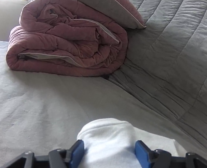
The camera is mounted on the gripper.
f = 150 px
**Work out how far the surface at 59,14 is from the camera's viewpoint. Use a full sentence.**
Along the camera's viewing axis, the surface at 59,14 is 20.3 inches out.

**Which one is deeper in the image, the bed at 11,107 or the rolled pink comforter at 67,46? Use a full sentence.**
Given the rolled pink comforter at 67,46 and the bed at 11,107, the farther one from the lens is the rolled pink comforter.

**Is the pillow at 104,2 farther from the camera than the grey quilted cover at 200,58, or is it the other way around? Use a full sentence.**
Between the grey quilted cover at 200,58 and the pillow at 104,2, the one that lies farther from the camera is the pillow.

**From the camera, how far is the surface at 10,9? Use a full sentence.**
The camera depth at the surface at 10,9 is 60.8 inches.

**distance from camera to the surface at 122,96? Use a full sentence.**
The distance from the camera to the surface at 122,96 is 20.2 inches.

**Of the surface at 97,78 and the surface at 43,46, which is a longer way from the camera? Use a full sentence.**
Seen from the camera, of the surface at 97,78 and the surface at 43,46 the further one is the surface at 97,78.

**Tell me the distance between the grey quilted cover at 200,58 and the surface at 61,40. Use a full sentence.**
The Euclidean distance from the grey quilted cover at 200,58 to the surface at 61,40 measures 19.9 inches.

